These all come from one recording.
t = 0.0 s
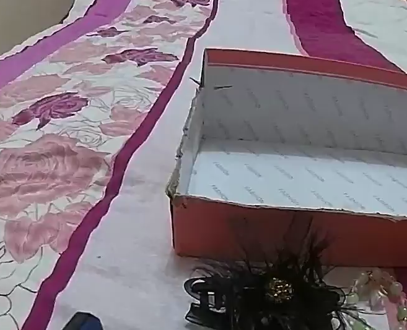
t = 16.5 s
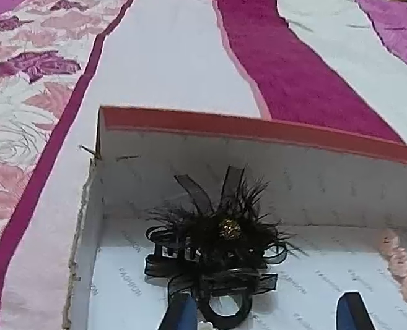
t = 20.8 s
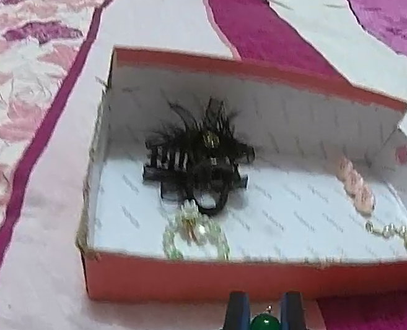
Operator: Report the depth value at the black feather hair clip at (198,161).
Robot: 0.272 meters.
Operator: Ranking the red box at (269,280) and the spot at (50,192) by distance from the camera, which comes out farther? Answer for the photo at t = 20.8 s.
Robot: The spot at (50,192).
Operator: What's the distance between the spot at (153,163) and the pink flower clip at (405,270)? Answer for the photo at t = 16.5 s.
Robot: 0.195 meters.
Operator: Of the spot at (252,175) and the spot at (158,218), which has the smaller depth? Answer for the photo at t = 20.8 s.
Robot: The spot at (158,218).
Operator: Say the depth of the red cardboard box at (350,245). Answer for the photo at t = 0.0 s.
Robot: 0.212 meters.
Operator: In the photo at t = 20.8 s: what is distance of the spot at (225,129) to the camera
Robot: 0.298 meters.
